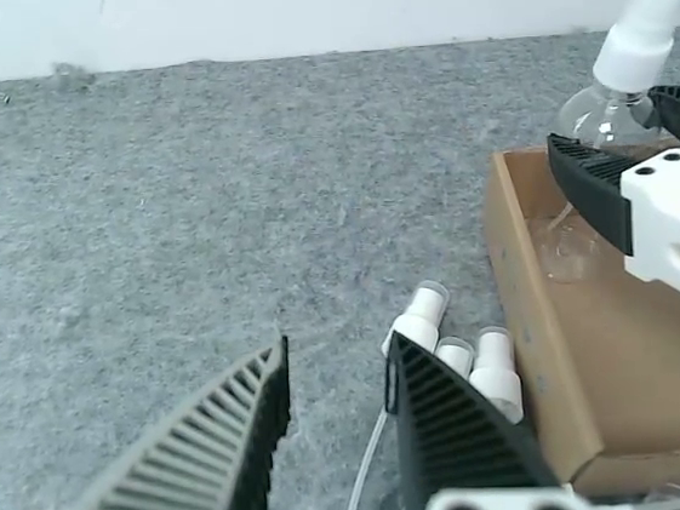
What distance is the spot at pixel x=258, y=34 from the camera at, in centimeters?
50.7
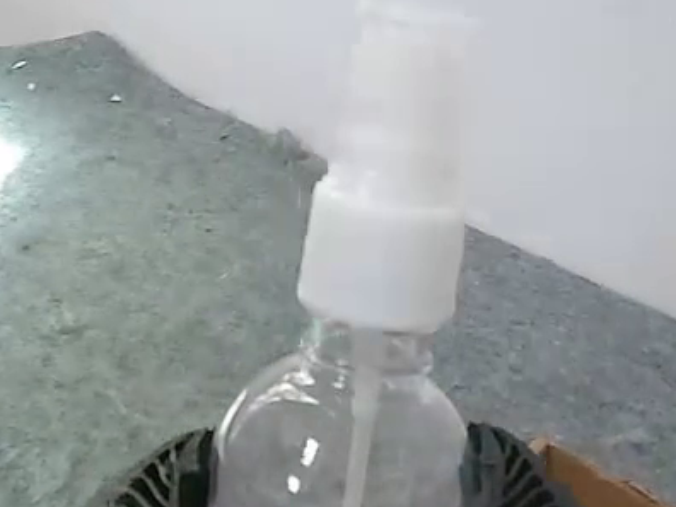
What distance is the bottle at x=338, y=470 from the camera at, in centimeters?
11.7
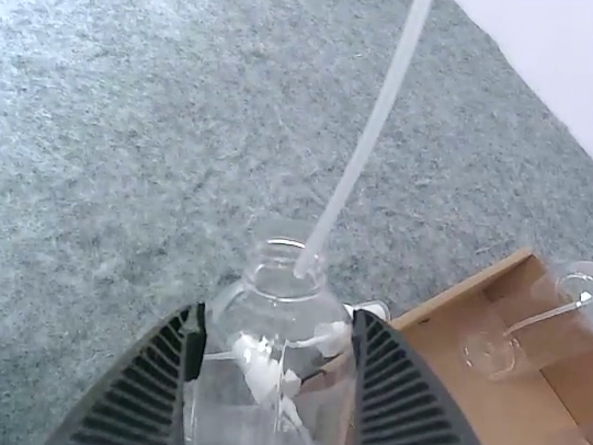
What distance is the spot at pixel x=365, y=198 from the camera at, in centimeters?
33.5
